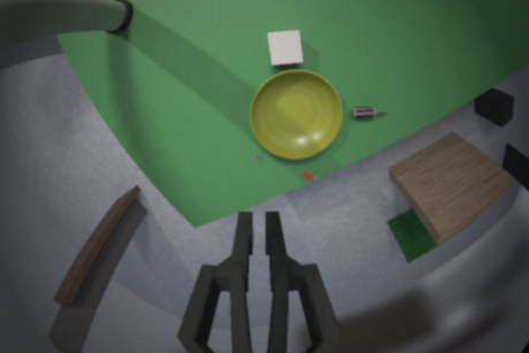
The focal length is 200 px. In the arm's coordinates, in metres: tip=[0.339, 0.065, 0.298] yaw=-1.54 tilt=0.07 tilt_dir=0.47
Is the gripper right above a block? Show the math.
Block: at (284, 47)
Spot straight below the gripper: (262, 107)
Gap right in the picture ≈ 0.040 m
Gap up in the picture ≈ 0.125 m
Picture right, in the arm's axes = (cos(yaw), sin(yaw)) = (cos(-1.54), sin(-1.54)) = (0.031, -1.000)
Picture up, in the arm's axes = (-sin(yaw), cos(yaw)) = (1.000, 0.031)
Move = gap right × picture right + gap up × picture up = 0.040 × (0.031, -1.000) + 0.125 × (1.000, 0.031) = (0.126, -0.036) m
Target = tip + move = (0.339, 0.065) + (0.126, -0.036) = (0.465, 0.029) m
Length of the move = √(0.126² + (-0.036)²) = 0.131 m
Lined up (within 0.02 m)? 0.131 ≥ 0.02, so no
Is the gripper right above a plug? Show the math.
Plug: at (309, 175)
Spot straight below the gripper: (262, 107)
Gap right in the picture ≈ 0.118 m
Gap up in the picture ≈ -0.174 m
Picture right, in the arm's axes = (cos(yaw), sin(yaw)) = (cos(-1.54), sin(-1.54)) = (0.031, -1.000)
Picture up, in the arm's axes = (-sin(yaw), cos(yaw)) = (1.000, 0.031)
Move = gap right × picture right + gap up × picture up = 0.118 × (0.031, -1.000) + (-0.174) × (1.000, 0.031) = (-0.170, -0.123) m
Target = tip + move = (0.339, 0.065) + (-0.170, -0.123) = (0.169, -0.058) m
Length of the move = √((-0.170)² + (-0.123)²) = 0.210 m
Lined up (within 0.02 m)? 0.210 ≥ 0.02, so no
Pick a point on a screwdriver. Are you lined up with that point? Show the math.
Screwdriver: at (366, 112)
Spot straight below the gripper: (262, 107)
Gap right in the picture ≈ 0.230 m
Gap up in the picture ≈ 0.005 m (measured in the arm's xy plane; from this camera angle, the point appears below the landing spot)
Picture right, in the arm's axes = (cos(yaw), sin(yaw)) = (cos(-1.54), sin(-1.54)) = (0.031, -1.000)
Picture up, in the arm's axes = (-sin(yaw), cos(yaw)) = (1.000, 0.031)
Move = gap right × picture right + gap up × picture up = 0.230 × (0.031, -1.000) + 0.005 × (1.000, 0.031) = (0.012, -0.230) m
Target = tip + move = (0.339, 0.065) + (0.012, -0.230) = (0.351, -0.165) m
Length of the move = √(0.012² + (-0.230)²) = 0.230 m
Lined up (within 0.02 m)? 0.230 ≥ 0.02, so no
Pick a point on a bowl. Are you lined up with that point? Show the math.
Bowl: at (296, 114)
Spot straight below the gripper: (262, 107)
Gap right in the picture ≈ 0.074 m
Gap up in the picture ≈ -0.016 m
Picture right, in the arm's axes = (cos(yaw), sin(yaw)) = (cos(-1.54), sin(-1.54)) = (0.031, -1.000)
Picture up, in the arm's axes = (-sin(yaw), cos(yaw)) = (1.000, 0.031)
Move = gap right × picture right + gap up × picture up = 0.074 × (0.031, -1.000) + (-0.016) × (1.000, 0.031) = (-0.014, -0.074) m
Target = tip + move = (0.339, 0.065) + (-0.014, -0.074) = (0.325, -0.009) m
Length of the move = √((-0.014)² + (-0.074)²) = 0.075 m
Lined up (within 0.02 m)? 0.075 ≥ 0.02, so no
